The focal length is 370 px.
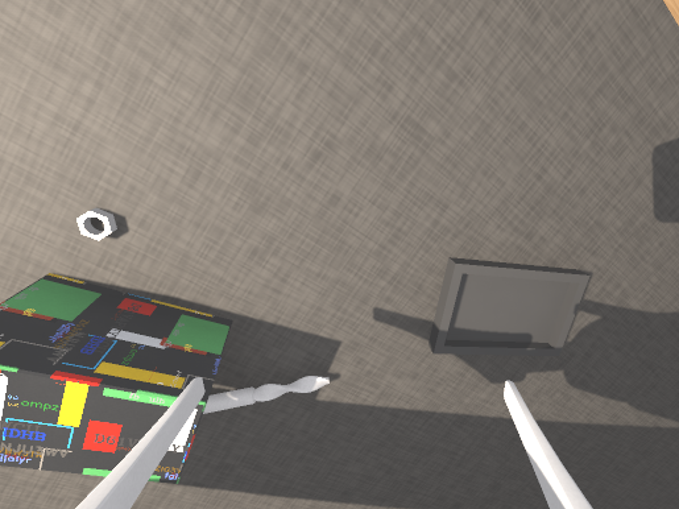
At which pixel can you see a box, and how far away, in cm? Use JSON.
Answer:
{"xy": [66, 380], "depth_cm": 15.0}

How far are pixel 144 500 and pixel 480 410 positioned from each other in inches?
9.79

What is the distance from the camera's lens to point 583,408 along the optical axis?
11.32 inches

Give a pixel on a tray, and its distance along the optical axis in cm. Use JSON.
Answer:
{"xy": [505, 309], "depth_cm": 24.2}

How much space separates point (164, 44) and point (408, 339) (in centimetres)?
20.4

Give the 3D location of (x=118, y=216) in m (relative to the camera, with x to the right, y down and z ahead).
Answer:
(-0.108, -0.018, 0.204)

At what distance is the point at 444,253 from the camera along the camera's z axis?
0.228 meters

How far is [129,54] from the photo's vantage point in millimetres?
182

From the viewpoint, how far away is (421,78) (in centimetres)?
19.4

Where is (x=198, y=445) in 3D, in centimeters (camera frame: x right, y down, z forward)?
(-9.2, 12.8, 25.5)

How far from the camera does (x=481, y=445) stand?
28.7 centimetres

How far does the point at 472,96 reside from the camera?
199 millimetres

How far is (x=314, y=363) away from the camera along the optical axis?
244 mm

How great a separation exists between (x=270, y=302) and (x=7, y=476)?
0.193m

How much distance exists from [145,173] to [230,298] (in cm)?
7.6

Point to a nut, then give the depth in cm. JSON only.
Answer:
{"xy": [88, 227], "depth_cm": 20.1}

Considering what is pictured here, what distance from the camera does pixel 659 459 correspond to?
0.325 metres
